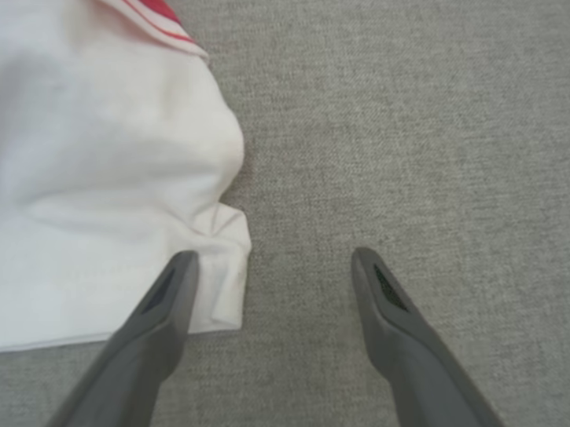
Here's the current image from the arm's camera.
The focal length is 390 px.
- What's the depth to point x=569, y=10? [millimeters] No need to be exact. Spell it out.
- one hundred thirty-six millimetres
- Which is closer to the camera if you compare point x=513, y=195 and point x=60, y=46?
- point x=60, y=46
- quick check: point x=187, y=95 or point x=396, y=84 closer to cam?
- point x=187, y=95
